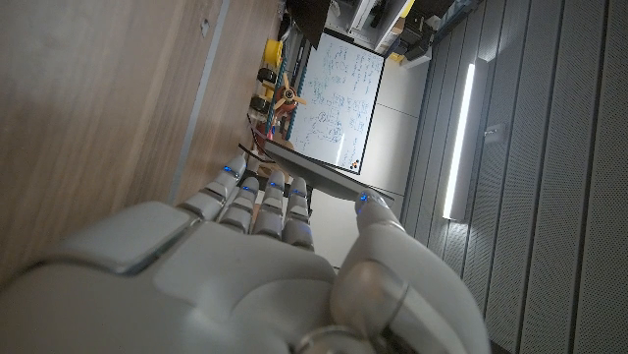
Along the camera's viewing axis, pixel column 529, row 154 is 130 cm out.
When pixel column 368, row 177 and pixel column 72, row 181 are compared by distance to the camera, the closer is pixel column 72, row 181.
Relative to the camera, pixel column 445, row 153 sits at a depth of 196 cm.
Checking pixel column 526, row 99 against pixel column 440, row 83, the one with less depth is pixel column 526, row 99.
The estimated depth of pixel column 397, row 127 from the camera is 244 cm.
